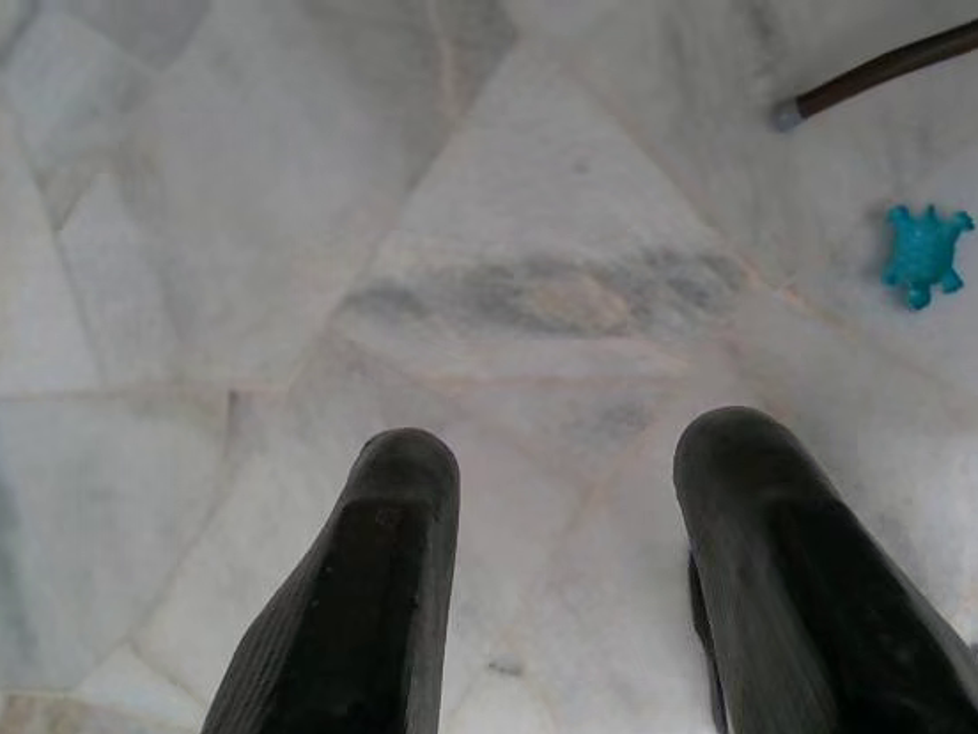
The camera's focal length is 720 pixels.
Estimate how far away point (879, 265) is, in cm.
62.9
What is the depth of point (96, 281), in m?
0.78
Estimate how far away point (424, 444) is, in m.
0.10
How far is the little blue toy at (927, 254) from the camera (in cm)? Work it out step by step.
Actual span ≈ 8.9 cm
Opposite edges: (923, 308), (932, 206)
Span in the image = √((932 - 923)² + (308 - 206)²) = 102 px
Depth = focal length · actual span / span in the image = 720 · 8.9 / 102 = 62.8 cm
